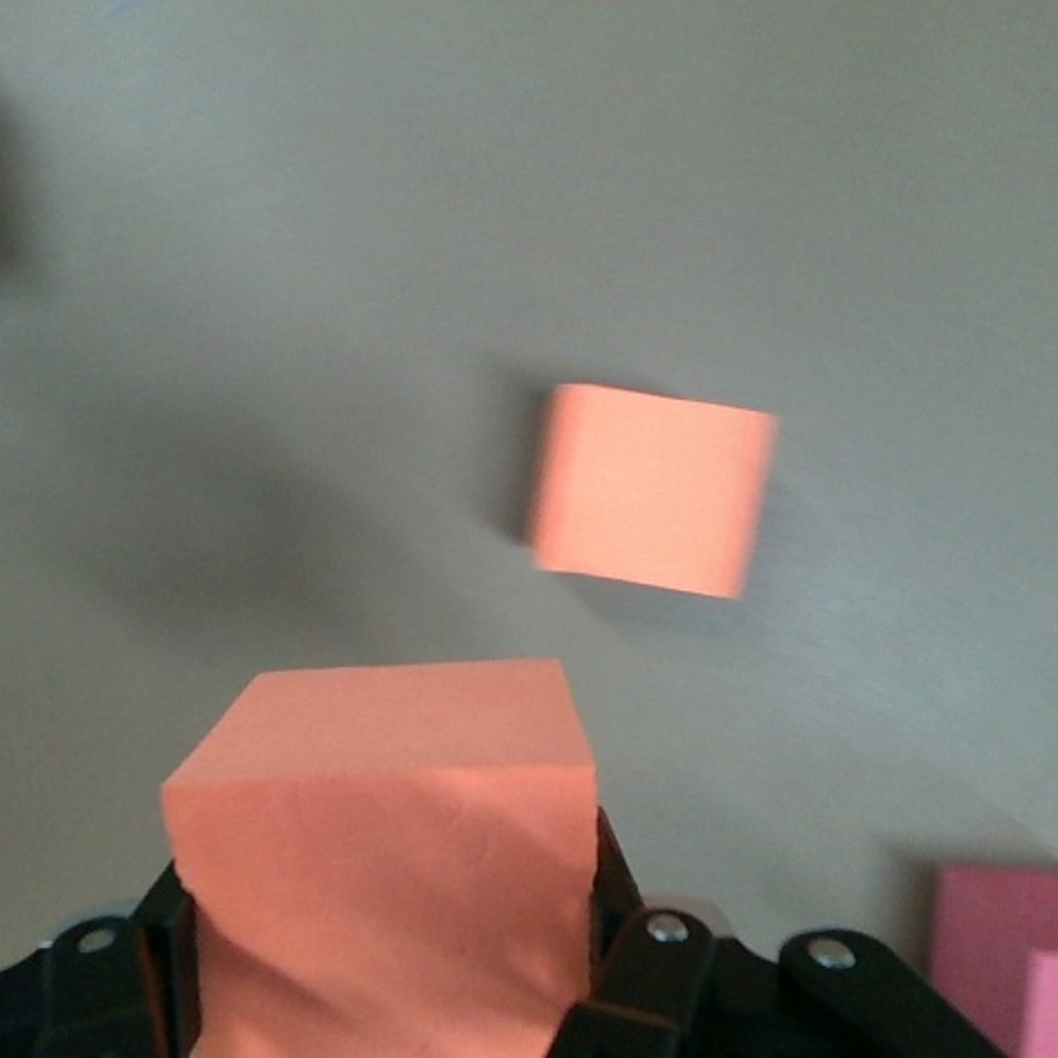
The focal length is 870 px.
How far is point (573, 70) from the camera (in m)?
0.320
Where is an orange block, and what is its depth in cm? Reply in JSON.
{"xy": [385, 827], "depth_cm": 12.1}
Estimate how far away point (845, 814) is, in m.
0.336
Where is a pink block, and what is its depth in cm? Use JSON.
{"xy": [1025, 940], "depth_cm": 29.0}
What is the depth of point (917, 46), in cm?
31.4
